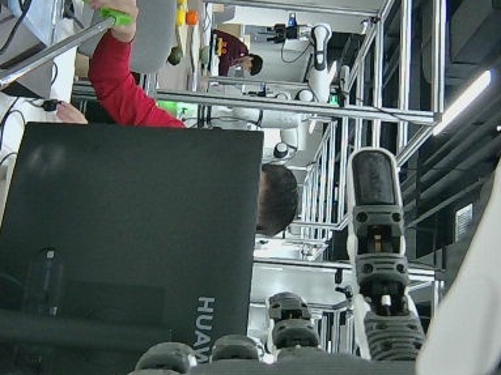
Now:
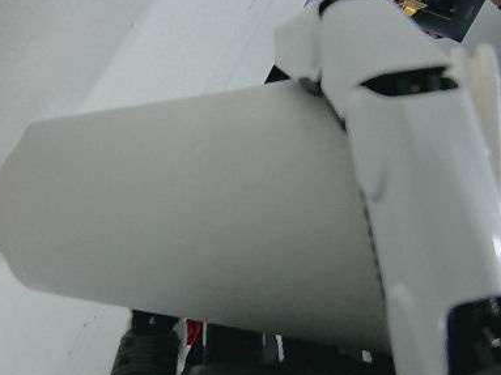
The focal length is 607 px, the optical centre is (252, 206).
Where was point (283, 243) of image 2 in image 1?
out of view
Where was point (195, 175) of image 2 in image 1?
out of view
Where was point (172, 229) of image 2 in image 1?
out of view
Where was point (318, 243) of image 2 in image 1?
out of view
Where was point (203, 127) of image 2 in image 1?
out of view
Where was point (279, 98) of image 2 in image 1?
out of view
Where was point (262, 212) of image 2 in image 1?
out of view
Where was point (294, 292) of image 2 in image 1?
out of view
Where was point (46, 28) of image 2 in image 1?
out of view
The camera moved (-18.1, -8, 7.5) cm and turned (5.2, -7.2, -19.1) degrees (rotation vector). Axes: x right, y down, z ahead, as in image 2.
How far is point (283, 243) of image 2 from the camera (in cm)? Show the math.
Same point in image 1: out of view, so can't triangulate
Estimated depth ≈ 11.1 cm
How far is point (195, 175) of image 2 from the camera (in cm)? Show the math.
Same point in image 1: out of view, so can't triangulate
Estimated depth ≈ 11.9 cm
